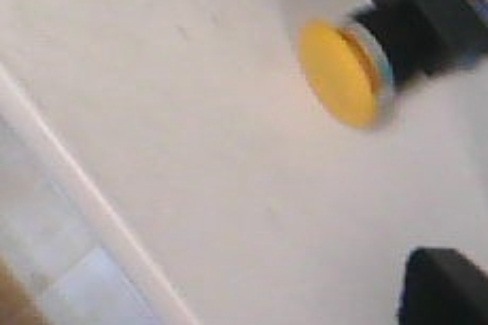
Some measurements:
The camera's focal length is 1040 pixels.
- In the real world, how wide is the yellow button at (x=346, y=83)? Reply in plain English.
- Around 3.8 centimeters, I'd say.
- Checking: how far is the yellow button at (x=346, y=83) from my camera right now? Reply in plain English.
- Around 34.4 centimeters.
